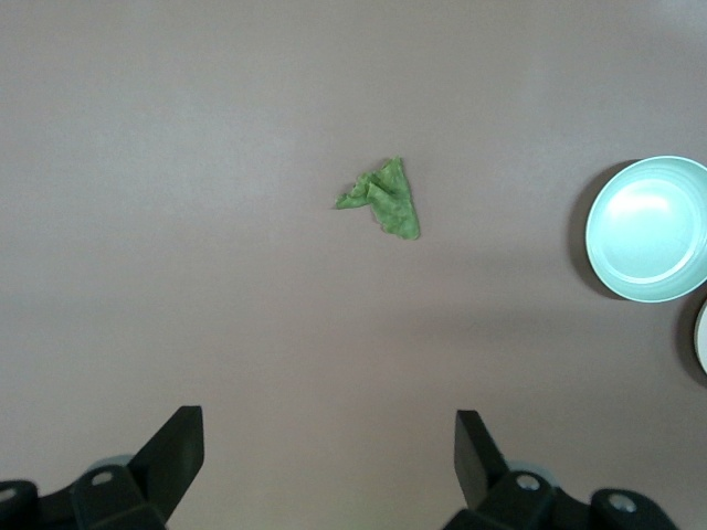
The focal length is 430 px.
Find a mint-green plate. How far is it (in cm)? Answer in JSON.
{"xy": [646, 223], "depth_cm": 59.4}
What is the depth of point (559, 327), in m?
0.620
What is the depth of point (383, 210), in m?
0.584
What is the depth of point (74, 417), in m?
0.633
